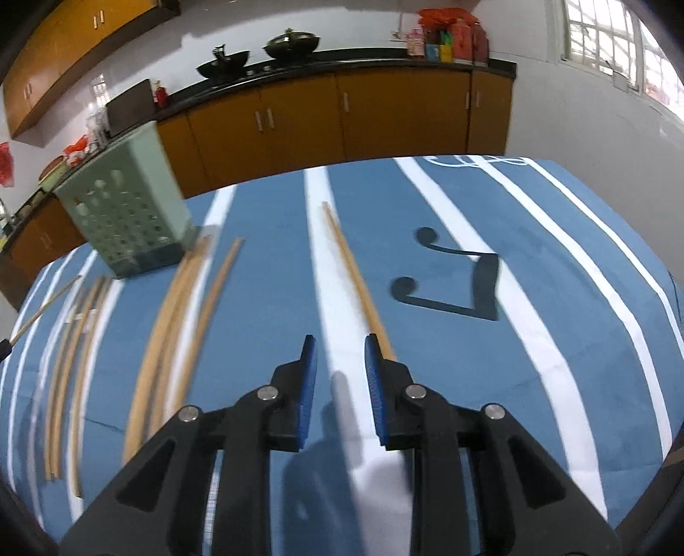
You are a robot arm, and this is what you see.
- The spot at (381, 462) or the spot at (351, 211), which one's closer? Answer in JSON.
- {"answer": "spot at (381, 462)"}
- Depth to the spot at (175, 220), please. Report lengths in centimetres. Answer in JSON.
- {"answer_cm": 22.3}
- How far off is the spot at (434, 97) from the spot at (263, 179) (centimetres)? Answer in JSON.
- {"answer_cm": 132.7}
